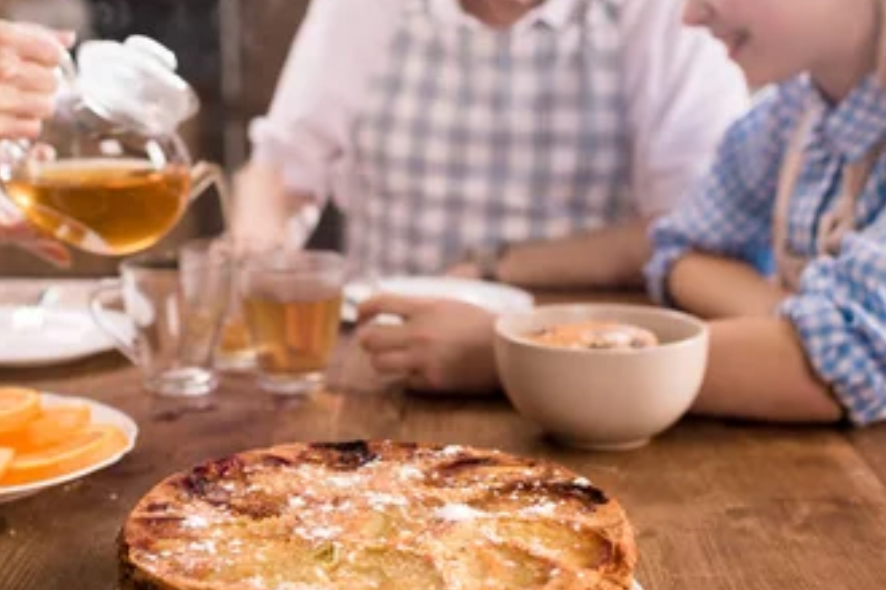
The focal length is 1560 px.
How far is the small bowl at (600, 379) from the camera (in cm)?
125.7
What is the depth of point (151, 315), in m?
1.47
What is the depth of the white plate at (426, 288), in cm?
188.9
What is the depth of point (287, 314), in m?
1.47
